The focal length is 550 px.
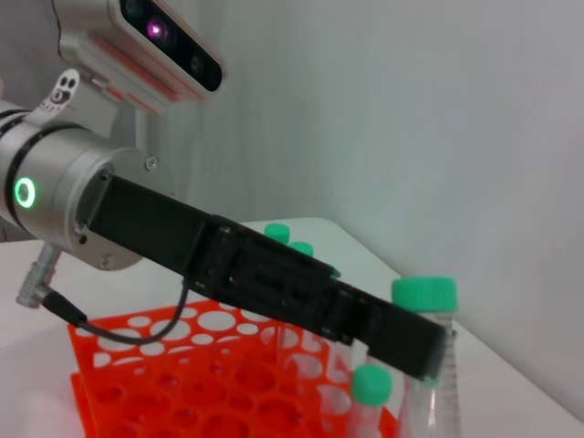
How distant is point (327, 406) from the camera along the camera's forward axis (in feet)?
1.232

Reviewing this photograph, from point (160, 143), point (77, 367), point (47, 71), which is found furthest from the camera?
point (160, 143)

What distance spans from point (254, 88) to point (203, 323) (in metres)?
0.601

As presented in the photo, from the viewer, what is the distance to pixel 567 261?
1.540 ft

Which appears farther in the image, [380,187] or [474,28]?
[380,187]

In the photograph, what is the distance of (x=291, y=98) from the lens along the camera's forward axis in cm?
86.4

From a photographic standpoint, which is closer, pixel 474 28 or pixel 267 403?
pixel 267 403

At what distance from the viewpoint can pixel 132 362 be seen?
0.394 m

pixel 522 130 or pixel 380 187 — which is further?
pixel 380 187

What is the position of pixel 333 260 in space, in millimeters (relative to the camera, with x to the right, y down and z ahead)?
(44, 50, 687)

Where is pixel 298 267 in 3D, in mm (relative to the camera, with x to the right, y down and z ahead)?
(0, 18, 213)

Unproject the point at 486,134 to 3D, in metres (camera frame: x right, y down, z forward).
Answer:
(0.180, -0.082, 0.530)

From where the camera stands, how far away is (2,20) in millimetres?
1087

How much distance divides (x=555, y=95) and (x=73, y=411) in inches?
17.78

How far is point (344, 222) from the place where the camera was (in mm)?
776

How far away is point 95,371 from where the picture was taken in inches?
15.14

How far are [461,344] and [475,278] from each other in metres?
0.068

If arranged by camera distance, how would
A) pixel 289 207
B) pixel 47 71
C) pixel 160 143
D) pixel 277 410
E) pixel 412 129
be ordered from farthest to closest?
pixel 160 143 > pixel 47 71 > pixel 289 207 > pixel 412 129 > pixel 277 410

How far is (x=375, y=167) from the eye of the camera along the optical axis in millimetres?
693

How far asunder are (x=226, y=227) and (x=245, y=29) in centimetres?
84.8

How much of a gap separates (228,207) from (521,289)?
0.735 m

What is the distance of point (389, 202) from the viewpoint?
0.677 m

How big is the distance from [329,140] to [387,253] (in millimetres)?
188
